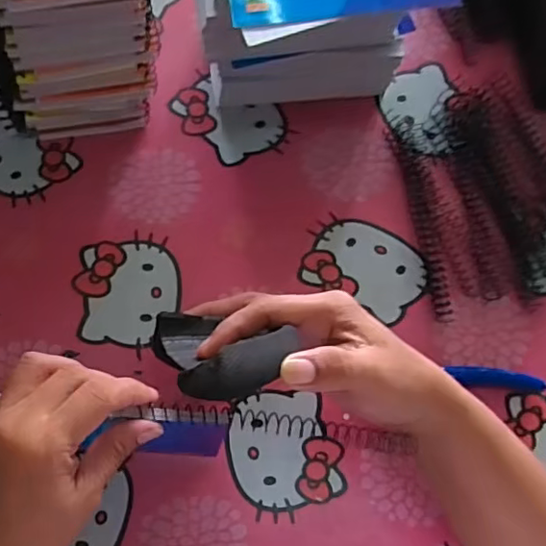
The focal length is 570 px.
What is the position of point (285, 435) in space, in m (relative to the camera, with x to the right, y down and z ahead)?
(0.007, 0.110, 0.377)

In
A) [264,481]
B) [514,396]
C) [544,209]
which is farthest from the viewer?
[544,209]

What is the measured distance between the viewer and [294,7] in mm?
369

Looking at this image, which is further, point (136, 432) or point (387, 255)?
point (387, 255)

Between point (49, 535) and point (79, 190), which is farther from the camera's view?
point (79, 190)

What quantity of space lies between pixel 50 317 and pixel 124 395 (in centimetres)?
14.0

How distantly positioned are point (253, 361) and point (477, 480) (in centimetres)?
14.3

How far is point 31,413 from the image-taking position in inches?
9.77

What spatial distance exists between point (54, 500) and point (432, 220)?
331 millimetres

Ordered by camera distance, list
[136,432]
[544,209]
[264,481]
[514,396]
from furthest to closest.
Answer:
[544,209] → [514,396] → [264,481] → [136,432]

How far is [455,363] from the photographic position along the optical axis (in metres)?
0.418

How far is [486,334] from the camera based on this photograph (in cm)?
43.5

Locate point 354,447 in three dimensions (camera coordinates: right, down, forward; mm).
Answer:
(52, 118, 382)

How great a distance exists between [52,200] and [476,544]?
0.356 m

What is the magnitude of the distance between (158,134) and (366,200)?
0.166m

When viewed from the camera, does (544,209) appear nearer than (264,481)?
No

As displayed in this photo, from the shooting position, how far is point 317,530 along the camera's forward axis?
35.6cm

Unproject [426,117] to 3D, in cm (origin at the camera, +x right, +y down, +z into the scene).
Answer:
(11.0, -11.2, 49.4)

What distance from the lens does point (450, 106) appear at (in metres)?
0.497

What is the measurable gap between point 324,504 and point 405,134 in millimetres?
286

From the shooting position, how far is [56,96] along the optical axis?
40.6cm

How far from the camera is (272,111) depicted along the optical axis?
1.587 feet

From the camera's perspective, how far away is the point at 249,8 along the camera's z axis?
0.363 metres
